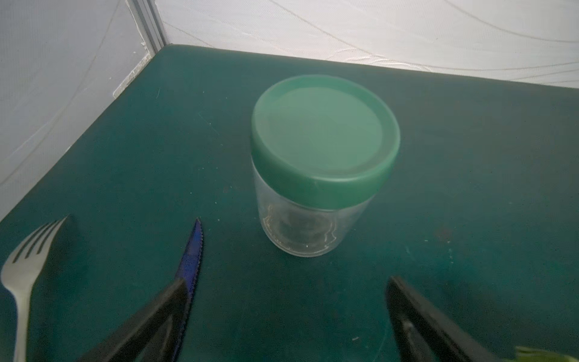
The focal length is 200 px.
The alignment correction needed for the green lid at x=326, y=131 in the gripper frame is 0.02 metres to the right and 0.07 metres up.
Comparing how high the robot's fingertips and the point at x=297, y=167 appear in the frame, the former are lower.
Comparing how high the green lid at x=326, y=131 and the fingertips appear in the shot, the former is higher.
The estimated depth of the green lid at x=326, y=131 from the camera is 0.09 metres.
